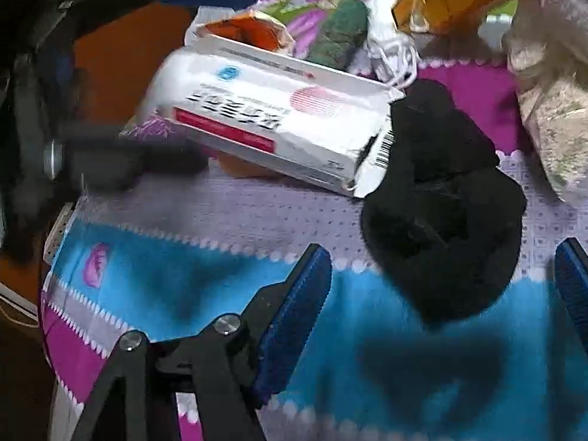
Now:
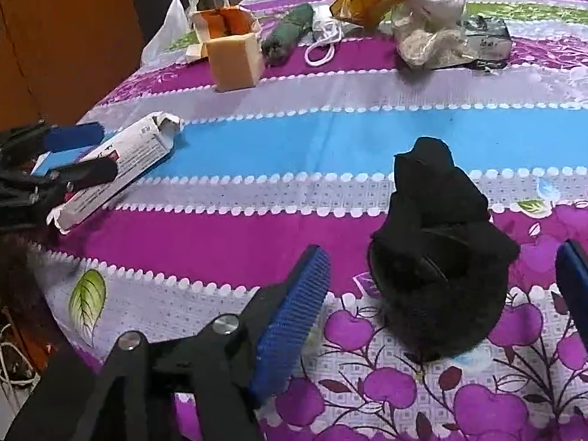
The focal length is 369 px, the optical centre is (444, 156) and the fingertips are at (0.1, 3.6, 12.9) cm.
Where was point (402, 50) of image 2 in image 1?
[538, 138]
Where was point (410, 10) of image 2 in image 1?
[544, 36]
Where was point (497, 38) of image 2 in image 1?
out of view
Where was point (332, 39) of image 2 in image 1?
[401, 79]
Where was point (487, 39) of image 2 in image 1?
out of view
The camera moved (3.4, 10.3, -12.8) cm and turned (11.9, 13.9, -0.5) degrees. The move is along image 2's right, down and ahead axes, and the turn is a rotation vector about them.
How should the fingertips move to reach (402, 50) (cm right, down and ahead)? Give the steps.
In image 1: (538, 138)
Lens distortion: small
Corrected for the turn = (538, 138) rotated by (-11.9, -13.9, 0.5) degrees = (447, 215)
Shift in y = 215 - 50 = 165 px
Pixels from centre = 215 - 156 = 59 px
Depth = (focal length * move down - pixels from centre * move ahead) / shift = (369 * 10.3 - 59 * (-12.8)) / 165 = (3800.7 - (-755.2)) / 165 = 4555.9 / 165 = 27.6 cm
Right of the camera: about -3.2 cm
Down from the camera: about -8.2 cm
Offset = (right, down, depth) - fingertips = (-3.2, -8.2, 27.6) - (0.1, 3.6, 12.9) = (-3.3, -11.8, 14.7) cm
If I closed now, would that point be between the fingertips? no
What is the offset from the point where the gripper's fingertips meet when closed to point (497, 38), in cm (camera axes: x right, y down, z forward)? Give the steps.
In image 1: out of view, so can't triangulate
Depth by eye: about 29.4 cm
Right of the camera: about 4.5 cm
Down from the camera: about -9.8 cm
Offset = (right, down, depth) - fingertips = (4.5, -9.8, 29.4) - (0.1, 3.6, 12.9) = (4.4, -13.4, 16.5) cm
If I closed now, would that point be between the fingertips? no
